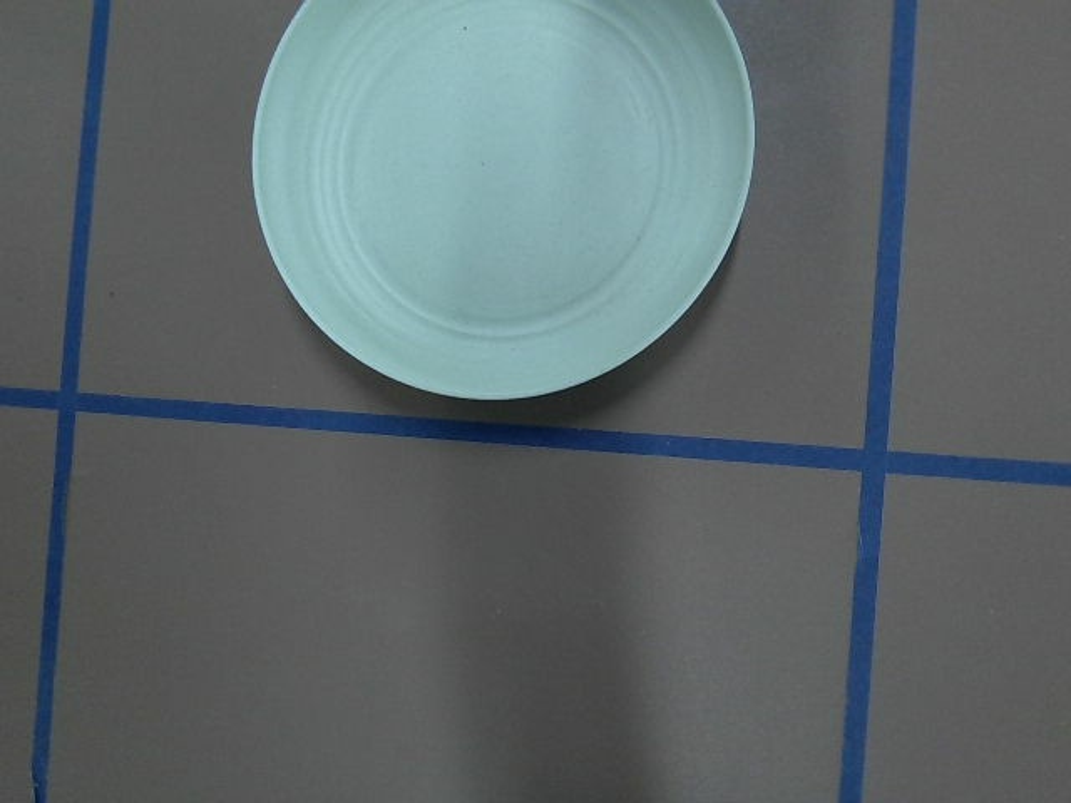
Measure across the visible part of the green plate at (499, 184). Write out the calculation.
Real span ≈ 22.4 cm
Edge pixels: (256, 199), (743, 199)
Span in pixels = 743 - 256 = 487 px
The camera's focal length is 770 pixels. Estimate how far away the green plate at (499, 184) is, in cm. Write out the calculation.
Depth = focal length * real span / span in pixels = 770 * 22.4 / 487 = 35.4 cm
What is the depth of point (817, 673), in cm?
35.6
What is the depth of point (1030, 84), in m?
0.344
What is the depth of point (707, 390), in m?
0.363
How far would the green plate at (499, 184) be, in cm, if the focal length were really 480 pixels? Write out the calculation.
Depth = focal length * real span / span in pixels = 480 * 22.4 / 487 = 22.1 cm
